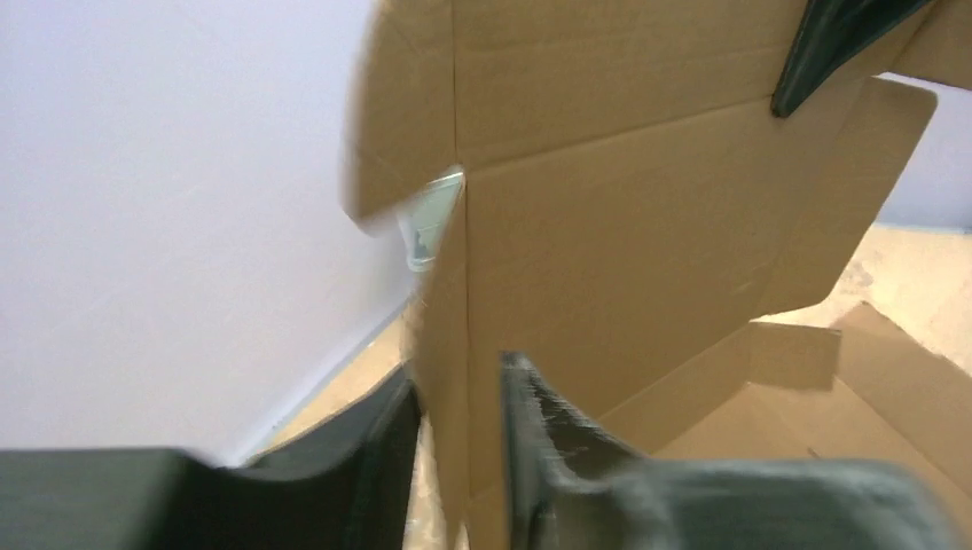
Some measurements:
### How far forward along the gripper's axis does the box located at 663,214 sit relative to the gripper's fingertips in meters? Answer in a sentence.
Along the tool axis, the box located at 663,214 sits beyond the tool tip by 0.086 metres.

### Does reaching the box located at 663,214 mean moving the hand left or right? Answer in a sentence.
To line up with the box located at 663,214, the gripper must shift right.

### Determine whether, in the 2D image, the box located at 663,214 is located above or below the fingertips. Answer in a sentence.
The box located at 663,214 appears above the fingertips in the 2D image.

